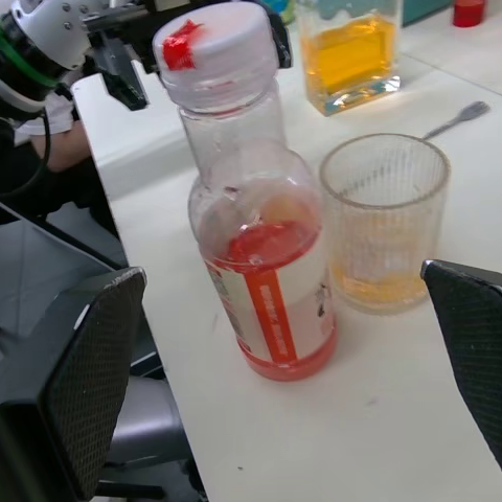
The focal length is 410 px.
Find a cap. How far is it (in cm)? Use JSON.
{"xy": [217, 58], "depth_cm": 13.0}
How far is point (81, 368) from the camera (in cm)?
6.7
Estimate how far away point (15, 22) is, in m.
0.299
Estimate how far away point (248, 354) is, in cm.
23.5
